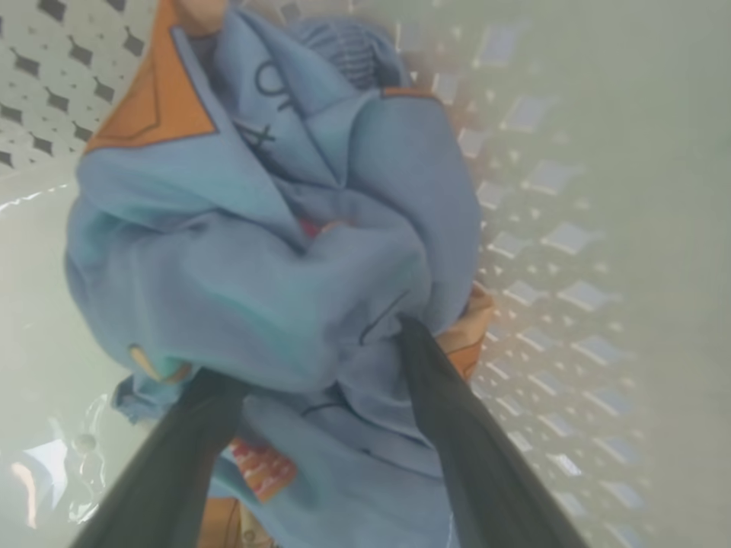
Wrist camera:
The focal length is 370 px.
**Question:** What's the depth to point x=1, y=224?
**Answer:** 12.0 cm

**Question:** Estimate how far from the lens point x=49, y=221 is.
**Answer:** 12.6 cm

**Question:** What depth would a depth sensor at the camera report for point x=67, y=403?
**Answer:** 13.4 cm

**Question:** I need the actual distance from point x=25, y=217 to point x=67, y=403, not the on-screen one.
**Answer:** 7.3 cm

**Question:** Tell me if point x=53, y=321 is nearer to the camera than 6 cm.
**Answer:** no

